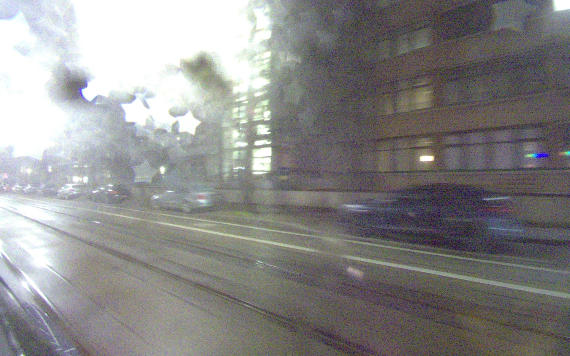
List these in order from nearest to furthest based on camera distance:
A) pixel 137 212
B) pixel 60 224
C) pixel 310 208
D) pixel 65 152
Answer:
pixel 60 224, pixel 310 208, pixel 137 212, pixel 65 152

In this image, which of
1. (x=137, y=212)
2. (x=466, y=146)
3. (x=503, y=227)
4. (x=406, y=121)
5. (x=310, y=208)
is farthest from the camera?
(x=406, y=121)

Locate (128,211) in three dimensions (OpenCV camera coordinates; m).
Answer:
(-8.85, 1.97, 17.27)

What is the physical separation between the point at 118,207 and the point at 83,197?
33.3ft

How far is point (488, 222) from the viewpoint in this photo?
657cm

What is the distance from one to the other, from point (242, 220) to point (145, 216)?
234 inches

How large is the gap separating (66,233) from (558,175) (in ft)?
74.2

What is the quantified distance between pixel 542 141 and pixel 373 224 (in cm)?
1500

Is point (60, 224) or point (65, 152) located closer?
point (60, 224)

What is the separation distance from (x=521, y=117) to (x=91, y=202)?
2994 cm

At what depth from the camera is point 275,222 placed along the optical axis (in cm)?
1110

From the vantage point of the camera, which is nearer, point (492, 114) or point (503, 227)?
point (503, 227)

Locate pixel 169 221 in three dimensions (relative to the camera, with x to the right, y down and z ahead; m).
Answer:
(-4.73, 1.83, 12.56)

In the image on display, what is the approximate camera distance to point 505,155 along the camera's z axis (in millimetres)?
17822

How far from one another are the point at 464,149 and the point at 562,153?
4591mm

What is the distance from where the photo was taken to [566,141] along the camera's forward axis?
16.0m

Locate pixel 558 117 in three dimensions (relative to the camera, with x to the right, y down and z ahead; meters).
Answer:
(14.95, -3.11, 15.91)

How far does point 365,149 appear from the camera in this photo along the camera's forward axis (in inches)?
841

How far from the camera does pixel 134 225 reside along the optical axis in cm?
1123

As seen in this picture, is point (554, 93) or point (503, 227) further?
point (554, 93)

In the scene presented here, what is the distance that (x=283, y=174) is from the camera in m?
20.3

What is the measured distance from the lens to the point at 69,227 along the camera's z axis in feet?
33.9

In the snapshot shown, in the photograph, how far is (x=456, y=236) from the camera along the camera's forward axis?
22.9 feet
